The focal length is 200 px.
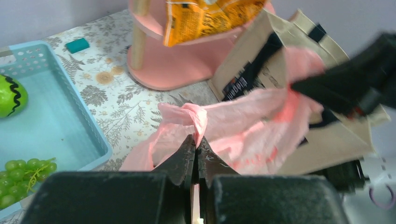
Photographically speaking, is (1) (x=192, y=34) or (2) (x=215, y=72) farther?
(2) (x=215, y=72)

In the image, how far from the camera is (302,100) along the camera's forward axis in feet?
0.992

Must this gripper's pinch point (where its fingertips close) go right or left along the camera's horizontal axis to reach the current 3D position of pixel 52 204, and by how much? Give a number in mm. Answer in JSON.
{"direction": "left", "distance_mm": 20}

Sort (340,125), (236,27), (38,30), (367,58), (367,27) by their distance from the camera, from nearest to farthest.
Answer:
(367,58) → (340,125) → (236,27) → (38,30) → (367,27)

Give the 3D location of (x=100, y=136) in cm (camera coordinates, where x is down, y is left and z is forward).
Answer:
(4.1, 18.7, 37.7)

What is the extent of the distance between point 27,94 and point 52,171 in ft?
0.557

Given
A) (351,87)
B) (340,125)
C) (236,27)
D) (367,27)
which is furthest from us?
(367,27)

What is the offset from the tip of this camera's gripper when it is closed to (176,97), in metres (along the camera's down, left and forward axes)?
(-0.066, 0.062, 0.408)

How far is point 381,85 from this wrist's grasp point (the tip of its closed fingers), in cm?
23.1

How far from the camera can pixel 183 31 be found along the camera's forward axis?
36.3 cm

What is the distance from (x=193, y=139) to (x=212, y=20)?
321 millimetres

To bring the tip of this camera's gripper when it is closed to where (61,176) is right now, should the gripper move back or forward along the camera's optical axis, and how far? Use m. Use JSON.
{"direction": "back", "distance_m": 0.116}

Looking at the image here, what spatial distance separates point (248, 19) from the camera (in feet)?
1.529

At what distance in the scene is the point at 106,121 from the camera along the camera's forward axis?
46.8 centimetres

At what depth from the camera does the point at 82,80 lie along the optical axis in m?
0.493

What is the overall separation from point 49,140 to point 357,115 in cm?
53.7

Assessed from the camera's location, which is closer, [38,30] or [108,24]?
[38,30]

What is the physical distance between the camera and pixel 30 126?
41.1cm

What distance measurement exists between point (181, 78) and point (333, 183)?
0.457 m

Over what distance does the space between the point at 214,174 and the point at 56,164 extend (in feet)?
1.435

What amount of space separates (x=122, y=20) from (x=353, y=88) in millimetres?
626

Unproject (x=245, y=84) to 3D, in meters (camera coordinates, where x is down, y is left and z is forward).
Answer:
(-0.073, -0.113, 0.492)

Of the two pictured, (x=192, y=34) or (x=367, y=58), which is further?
(x=192, y=34)

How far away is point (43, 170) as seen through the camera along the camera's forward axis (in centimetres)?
35.6

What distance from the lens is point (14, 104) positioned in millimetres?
374

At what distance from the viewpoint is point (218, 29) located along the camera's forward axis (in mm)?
395

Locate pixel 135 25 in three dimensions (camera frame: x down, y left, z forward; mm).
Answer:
(-181, 129, 408)
